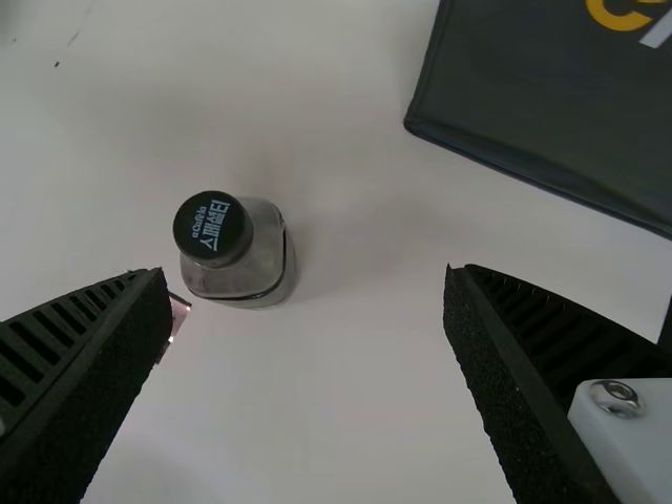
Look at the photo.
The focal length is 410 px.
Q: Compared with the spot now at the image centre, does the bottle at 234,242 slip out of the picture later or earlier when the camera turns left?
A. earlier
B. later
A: B
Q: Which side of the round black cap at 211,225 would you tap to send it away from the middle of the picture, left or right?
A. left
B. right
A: B
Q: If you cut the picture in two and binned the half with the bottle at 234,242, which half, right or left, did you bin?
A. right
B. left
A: B
